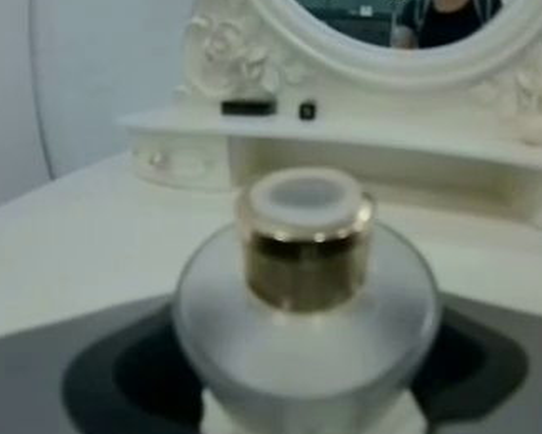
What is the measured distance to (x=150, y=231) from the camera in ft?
0.83

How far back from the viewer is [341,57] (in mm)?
276

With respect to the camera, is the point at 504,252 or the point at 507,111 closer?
the point at 504,252

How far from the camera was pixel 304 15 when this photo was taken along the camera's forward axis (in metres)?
0.27

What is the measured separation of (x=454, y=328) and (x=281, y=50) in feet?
1.19

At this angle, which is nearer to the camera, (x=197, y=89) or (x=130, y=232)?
(x=130, y=232)

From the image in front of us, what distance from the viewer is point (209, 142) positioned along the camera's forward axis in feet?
0.94

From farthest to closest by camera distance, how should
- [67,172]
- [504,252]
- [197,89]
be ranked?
[67,172], [197,89], [504,252]

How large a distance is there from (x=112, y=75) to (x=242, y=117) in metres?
0.42

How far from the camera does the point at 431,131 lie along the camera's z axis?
0.872 feet

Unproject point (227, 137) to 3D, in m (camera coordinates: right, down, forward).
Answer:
(-0.052, -0.091, 0.283)

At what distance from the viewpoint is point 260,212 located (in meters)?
0.07

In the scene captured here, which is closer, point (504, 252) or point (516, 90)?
point (504, 252)

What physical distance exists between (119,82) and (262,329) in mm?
615

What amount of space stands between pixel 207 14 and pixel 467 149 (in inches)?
15.71

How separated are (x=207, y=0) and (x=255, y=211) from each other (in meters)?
0.40

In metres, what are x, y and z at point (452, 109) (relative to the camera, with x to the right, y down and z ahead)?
(0.247, -0.138, 0.267)

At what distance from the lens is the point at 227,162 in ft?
0.98

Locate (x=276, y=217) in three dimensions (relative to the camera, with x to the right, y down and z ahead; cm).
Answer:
(0.1, 0.0, 6.7)

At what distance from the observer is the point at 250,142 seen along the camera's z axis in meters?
0.34

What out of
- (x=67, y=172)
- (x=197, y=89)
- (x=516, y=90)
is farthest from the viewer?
(x=67, y=172)

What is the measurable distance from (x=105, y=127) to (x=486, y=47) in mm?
773

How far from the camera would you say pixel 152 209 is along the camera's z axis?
28.8cm
